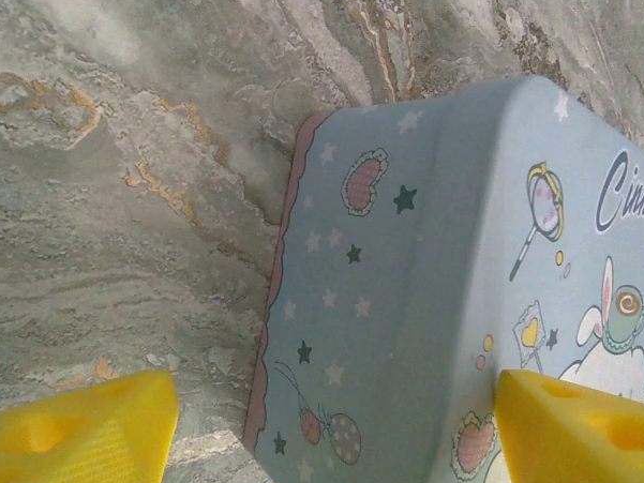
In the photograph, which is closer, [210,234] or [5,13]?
[5,13]

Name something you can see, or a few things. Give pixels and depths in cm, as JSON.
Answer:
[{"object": "marble table", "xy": [119, 225], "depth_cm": 10.9}]

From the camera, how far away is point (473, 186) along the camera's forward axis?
8.6 cm

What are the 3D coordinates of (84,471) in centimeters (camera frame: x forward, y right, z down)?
(6.1, -3.5, 3.4)

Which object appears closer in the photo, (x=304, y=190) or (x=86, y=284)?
(x=86, y=284)

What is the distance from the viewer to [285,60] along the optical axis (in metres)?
0.128

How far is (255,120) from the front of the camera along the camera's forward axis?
12.6 cm

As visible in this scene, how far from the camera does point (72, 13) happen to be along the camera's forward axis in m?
0.094

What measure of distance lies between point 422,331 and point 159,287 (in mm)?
73

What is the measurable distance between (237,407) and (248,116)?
9.5 centimetres

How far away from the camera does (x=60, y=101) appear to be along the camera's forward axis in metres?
0.096

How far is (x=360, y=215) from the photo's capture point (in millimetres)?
111

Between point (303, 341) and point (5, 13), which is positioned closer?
point (5, 13)

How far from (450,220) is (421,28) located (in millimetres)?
105

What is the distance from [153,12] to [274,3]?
1.43 inches

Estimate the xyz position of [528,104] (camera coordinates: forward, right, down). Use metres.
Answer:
(0.085, 0.042, -0.028)

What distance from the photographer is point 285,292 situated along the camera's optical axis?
5.19 inches

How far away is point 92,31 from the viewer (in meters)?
0.097
